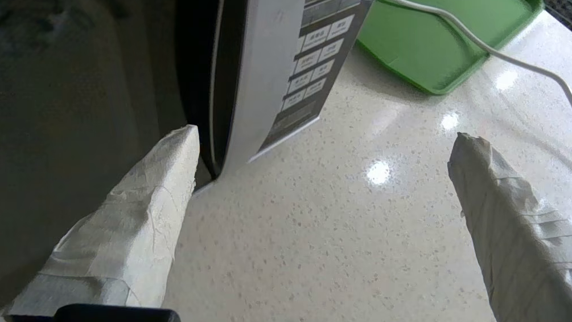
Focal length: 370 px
Which one is closer to the lens, the green tray at column 437, row 23 or the button panel at column 324, row 52, in this image?
I'd say the button panel.
Which one is closer to the lens, the point at column 294, row 213 or the point at column 443, row 100, in this image?
I'd say the point at column 294, row 213.
Which one is closer to the lens, the point at column 144, row 25 or the point at column 414, row 267, in this image?
I'd say the point at column 144, row 25.
Which one is closer to the lens, the point at column 254, row 321 or the point at column 537, row 106, in this image?
I'd say the point at column 254, row 321.
What's the camera depth reading for the point at column 437, row 45?
It's about 46.7 cm away.
